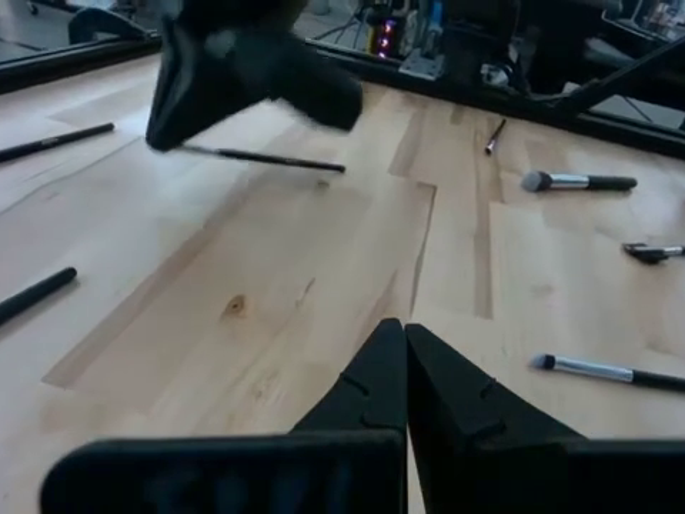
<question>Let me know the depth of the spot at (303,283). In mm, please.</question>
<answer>248 mm</answer>
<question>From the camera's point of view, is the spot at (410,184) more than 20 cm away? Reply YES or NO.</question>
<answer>YES</answer>
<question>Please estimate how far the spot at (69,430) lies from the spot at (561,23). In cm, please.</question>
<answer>95.3 cm</answer>
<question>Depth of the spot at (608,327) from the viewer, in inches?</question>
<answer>10.1 in</answer>
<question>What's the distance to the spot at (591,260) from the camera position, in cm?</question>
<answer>31.8 cm</answer>
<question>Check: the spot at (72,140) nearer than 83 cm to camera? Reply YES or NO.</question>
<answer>YES</answer>
